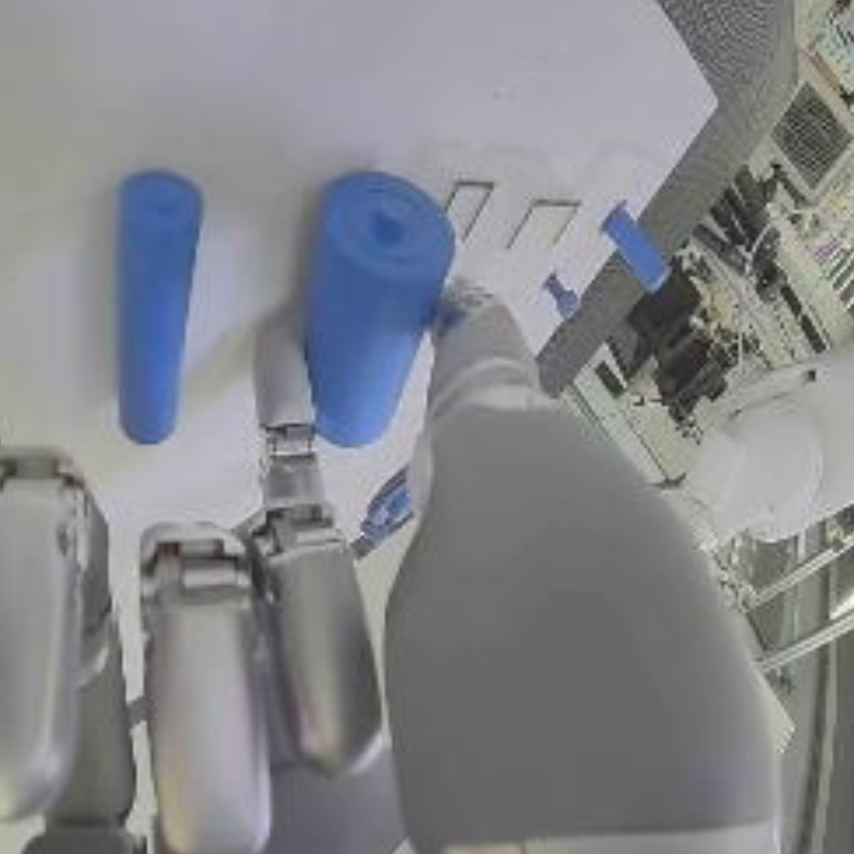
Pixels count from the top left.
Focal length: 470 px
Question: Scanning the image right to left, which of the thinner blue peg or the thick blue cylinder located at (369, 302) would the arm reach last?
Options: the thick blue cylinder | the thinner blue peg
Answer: the thinner blue peg

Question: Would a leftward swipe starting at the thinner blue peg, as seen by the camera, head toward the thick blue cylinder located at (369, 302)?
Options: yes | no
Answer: no

